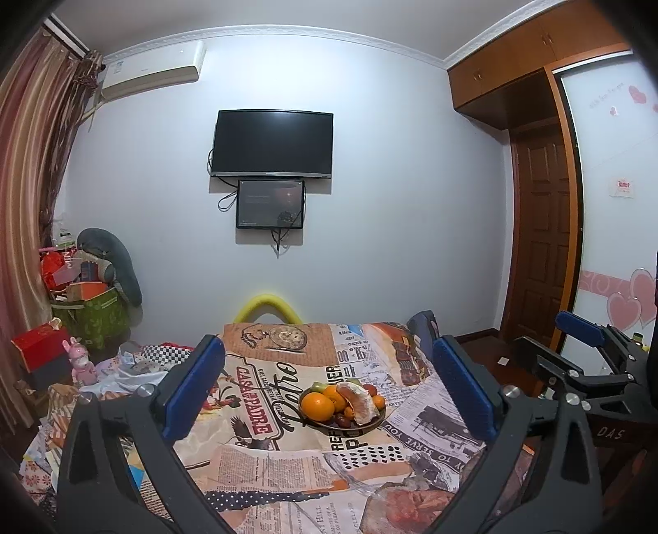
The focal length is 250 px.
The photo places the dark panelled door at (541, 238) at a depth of 1.5 metres.
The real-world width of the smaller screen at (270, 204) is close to 0.4 metres.
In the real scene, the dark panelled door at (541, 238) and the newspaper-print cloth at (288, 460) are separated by 2.2 metres, point to point.
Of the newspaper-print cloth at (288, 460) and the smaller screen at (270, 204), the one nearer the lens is the newspaper-print cloth.
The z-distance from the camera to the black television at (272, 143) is 1.3 metres.
